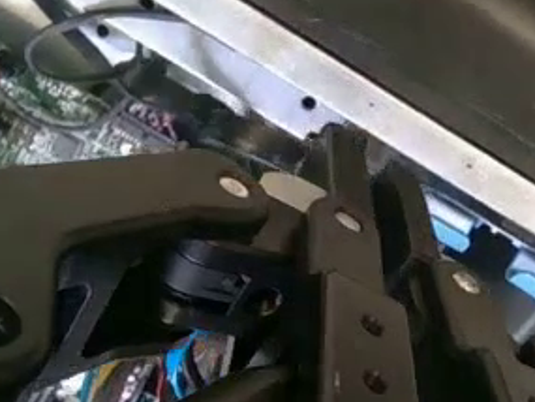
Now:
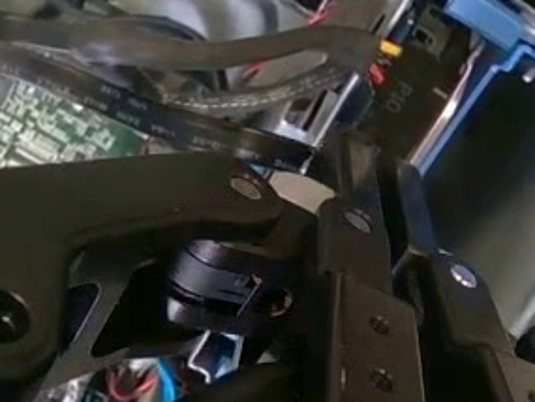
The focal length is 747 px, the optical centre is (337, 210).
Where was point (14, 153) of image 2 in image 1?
hidden
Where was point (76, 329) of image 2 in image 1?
on the gripper
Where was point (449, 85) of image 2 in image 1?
hidden
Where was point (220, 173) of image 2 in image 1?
on the gripper
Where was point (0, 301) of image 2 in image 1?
on the gripper
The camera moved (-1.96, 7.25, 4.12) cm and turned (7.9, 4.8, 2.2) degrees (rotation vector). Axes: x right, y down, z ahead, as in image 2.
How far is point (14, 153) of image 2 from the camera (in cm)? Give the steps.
In image 1: hidden, so can't triangulate
Estimated depth ~ 30.4 cm
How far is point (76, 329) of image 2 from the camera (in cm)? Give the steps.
In image 1: it moves with the camera, so can't triangulate
Estimated depth ~ 9.2 cm
